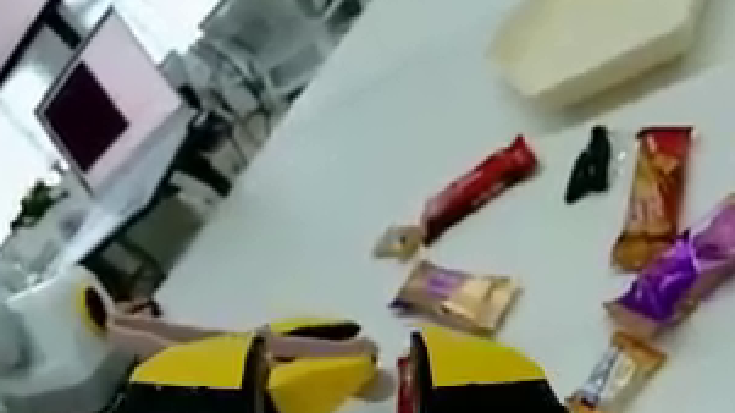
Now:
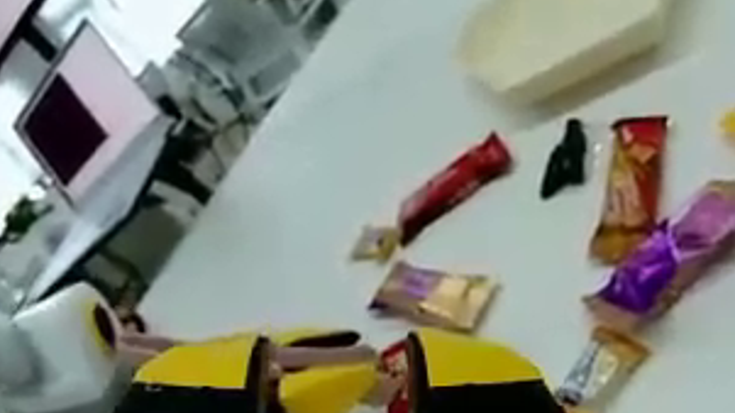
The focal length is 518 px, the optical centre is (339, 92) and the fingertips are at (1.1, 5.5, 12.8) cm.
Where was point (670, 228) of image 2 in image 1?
[691, 238]
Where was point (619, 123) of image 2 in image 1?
[644, 132]
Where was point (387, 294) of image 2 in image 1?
[410, 293]
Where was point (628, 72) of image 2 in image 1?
[655, 81]
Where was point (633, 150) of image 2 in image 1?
[657, 160]
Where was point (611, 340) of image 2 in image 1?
[630, 346]
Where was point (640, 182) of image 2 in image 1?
[664, 192]
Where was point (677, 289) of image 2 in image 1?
[695, 298]
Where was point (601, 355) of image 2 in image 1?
[620, 360]
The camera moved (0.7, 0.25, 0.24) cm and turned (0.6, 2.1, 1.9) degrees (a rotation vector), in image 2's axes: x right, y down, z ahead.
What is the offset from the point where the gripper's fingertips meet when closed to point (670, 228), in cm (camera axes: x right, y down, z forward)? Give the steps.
Match in image 1: (691, 238)
Lens distortion: too large to triangulate
Depth ≈ 17.4 cm
Right of the camera ≈ 13.4 cm
Down from the camera ≈ 5.5 cm
Offset = (right, down, depth) − fingertips = (13.4, 5.5, 17.4) − (1.1, 5.5, 12.8) = (12.3, 0.0, 4.6) cm
Would closing now pinch that exact spot? no
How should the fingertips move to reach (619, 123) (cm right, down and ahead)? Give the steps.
Match in image 1: (644, 132)
Lens distortion: too large to triangulate
Depth ≈ 24.8 cm
Right of the camera ≈ 14.9 cm
Down from the camera ≈ 1.6 cm
Offset = (right, down, depth) − fingertips = (14.9, 1.6, 24.8) − (1.1, 5.5, 12.8) = (13.8, -3.9, 12.0) cm
Would closing now pinch that exact spot? no
